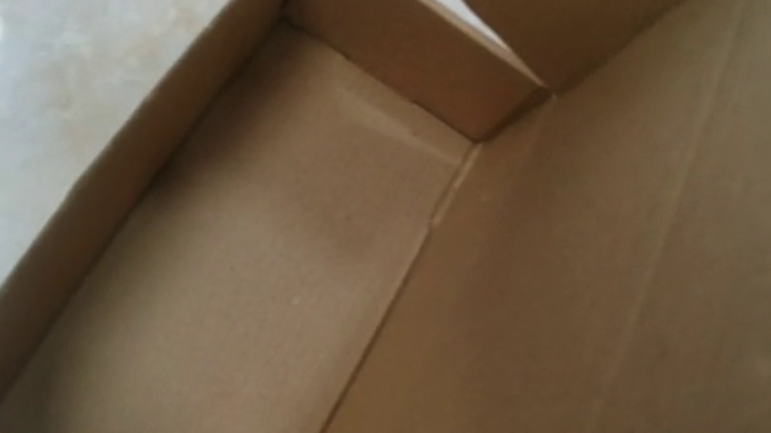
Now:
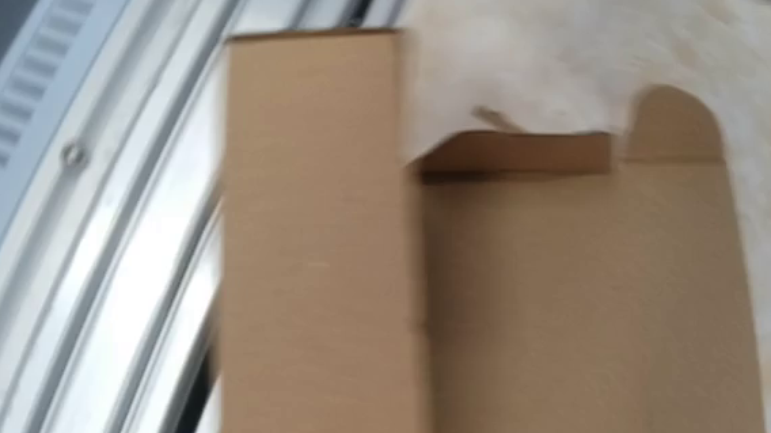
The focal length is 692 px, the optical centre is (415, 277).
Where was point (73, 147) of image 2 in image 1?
out of view
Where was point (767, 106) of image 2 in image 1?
out of view
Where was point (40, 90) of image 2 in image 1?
out of view
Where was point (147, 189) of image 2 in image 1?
out of view
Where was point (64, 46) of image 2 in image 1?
out of view
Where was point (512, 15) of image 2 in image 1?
out of view
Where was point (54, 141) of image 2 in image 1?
out of view
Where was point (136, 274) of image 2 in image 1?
out of view
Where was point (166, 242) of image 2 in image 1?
out of view
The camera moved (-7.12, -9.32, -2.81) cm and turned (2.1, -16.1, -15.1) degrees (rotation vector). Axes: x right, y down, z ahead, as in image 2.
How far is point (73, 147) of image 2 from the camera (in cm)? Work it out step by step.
Match in image 1: out of view, so can't triangulate
Estimated depth ≈ 25.4 cm
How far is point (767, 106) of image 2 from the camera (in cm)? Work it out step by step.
Match in image 1: out of view, so can't triangulate
Estimated depth ≈ 30.4 cm
